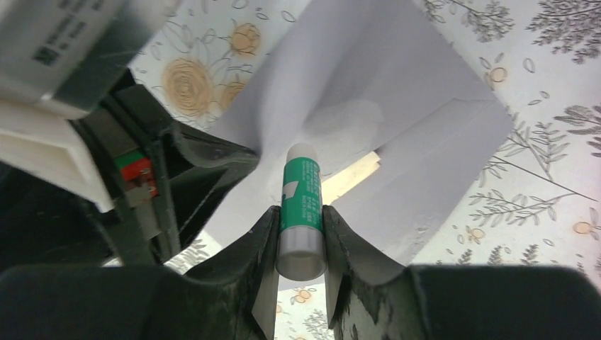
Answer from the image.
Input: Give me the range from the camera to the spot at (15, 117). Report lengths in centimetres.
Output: 6.3
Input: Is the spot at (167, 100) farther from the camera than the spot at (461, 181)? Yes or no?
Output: yes
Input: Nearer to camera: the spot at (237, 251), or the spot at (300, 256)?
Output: spot at (237, 251)
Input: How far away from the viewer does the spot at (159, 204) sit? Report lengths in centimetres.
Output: 11.0
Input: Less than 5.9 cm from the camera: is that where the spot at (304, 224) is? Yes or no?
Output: no
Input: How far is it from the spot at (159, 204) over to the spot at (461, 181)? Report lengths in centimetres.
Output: 17.0
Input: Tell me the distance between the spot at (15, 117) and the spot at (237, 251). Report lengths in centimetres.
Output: 5.9
